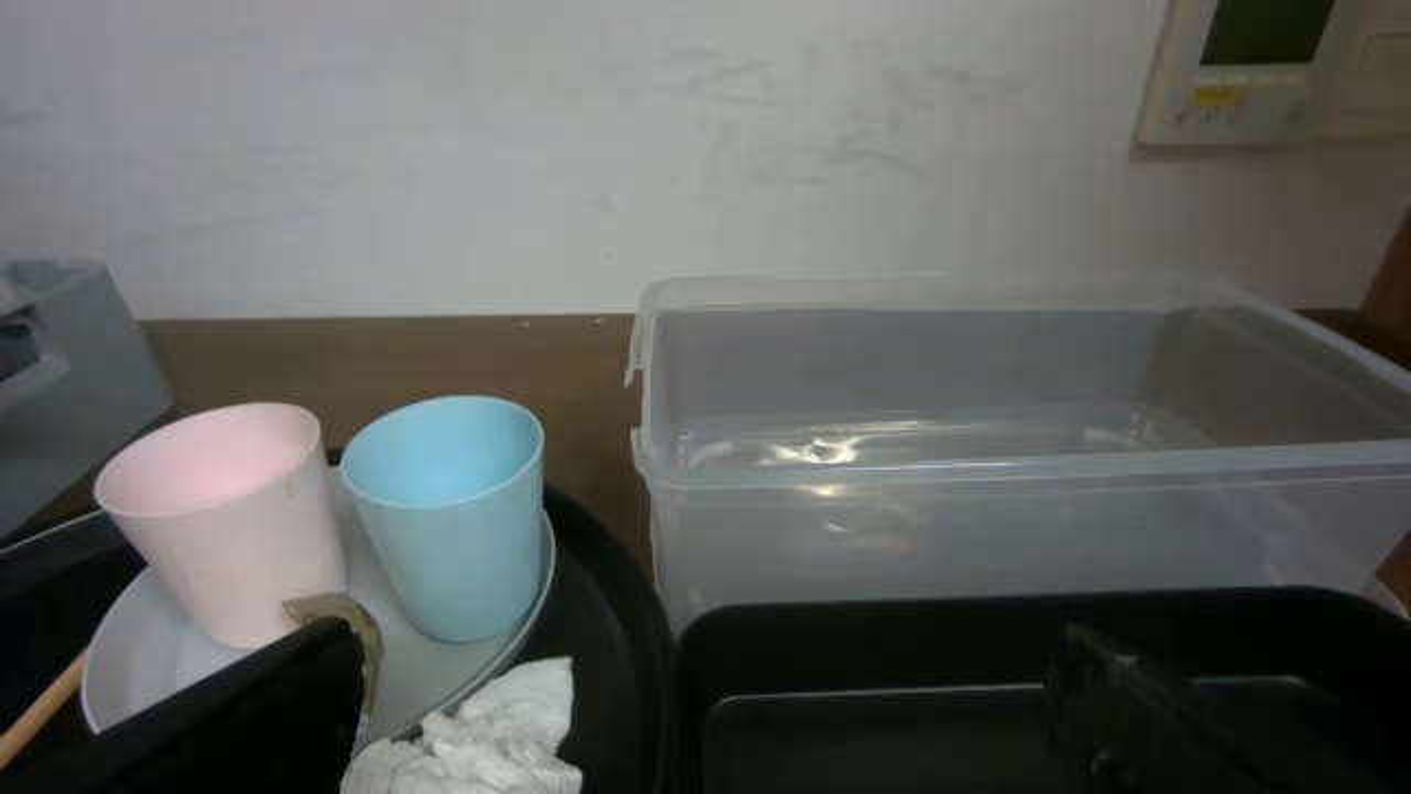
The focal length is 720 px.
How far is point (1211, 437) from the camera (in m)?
0.401
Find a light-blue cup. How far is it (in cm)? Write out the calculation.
Position in the image: (444, 462)
Endpoints: (441, 398), (447, 640)
Size in pixels = √((447 − 441)² + (640 − 398)²) = 242 px
Actual size ≈ 10.3 cm
Distance from the camera = focal length × actual size ÷ size in pixels = 720 × 10.3 ÷ 242 = 30.6 cm
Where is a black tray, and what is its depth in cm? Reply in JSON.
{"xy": [841, 695], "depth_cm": 28.6}
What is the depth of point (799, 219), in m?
0.592
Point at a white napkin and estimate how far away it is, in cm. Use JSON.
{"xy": [481, 753], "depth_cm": 23.0}
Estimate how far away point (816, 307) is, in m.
0.406
